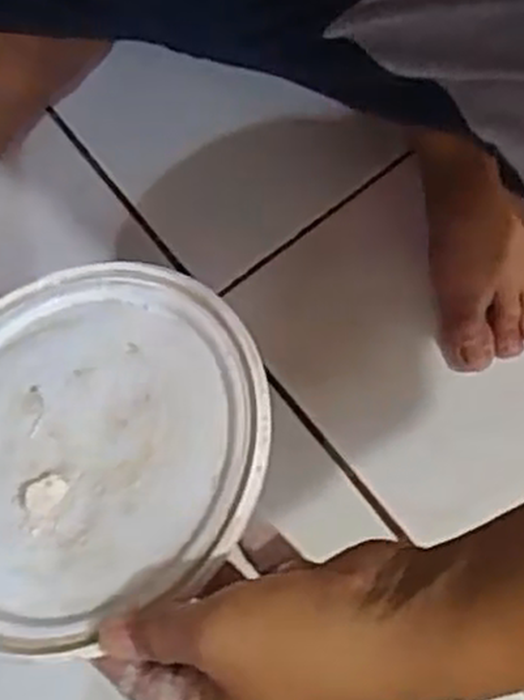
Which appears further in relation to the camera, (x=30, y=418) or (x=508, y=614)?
(x=30, y=418)

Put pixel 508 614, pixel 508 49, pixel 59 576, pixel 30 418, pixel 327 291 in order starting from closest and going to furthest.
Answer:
pixel 508 614 → pixel 508 49 → pixel 59 576 → pixel 30 418 → pixel 327 291

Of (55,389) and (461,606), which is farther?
(55,389)

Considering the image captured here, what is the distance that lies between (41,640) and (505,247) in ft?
1.210

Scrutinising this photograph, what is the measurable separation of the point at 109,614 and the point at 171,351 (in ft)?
0.390

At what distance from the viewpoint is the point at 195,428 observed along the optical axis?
0.403m

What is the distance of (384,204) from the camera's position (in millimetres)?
624

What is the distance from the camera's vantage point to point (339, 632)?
0.297m

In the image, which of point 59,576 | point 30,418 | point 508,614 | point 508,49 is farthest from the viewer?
point 30,418

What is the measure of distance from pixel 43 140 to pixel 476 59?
1.407 feet

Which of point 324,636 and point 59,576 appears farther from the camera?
point 59,576

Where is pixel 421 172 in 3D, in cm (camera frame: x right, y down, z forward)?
(10.9, -12.1, 60.8)

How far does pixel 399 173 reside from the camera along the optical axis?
2.039ft

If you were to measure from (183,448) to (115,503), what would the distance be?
0.037 metres

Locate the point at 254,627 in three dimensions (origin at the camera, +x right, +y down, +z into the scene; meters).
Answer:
(-0.002, 0.093, 0.308)

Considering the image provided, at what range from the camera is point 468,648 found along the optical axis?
272 millimetres

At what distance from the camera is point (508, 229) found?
1.908 feet

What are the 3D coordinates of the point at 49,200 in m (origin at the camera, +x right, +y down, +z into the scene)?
(-0.149, -0.105, 0.657)

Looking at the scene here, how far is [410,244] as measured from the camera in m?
0.609

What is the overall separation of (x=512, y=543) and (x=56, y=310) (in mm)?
259

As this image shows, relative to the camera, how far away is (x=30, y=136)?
2.193ft

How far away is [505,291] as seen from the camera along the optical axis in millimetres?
584

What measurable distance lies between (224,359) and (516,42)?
0.185 meters
